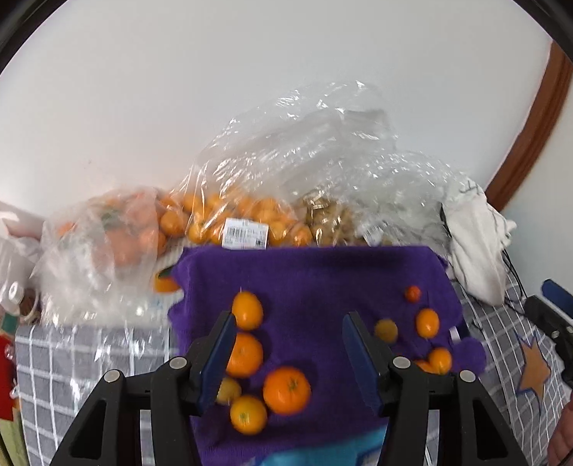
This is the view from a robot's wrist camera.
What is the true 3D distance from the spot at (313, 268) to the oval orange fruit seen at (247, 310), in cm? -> 10.0
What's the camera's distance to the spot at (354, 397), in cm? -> 19.2
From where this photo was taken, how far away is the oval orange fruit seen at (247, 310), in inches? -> 8.8
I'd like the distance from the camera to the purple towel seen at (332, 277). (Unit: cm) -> 28.9
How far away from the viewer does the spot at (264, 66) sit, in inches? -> 9.2
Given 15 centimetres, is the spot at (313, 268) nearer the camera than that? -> No
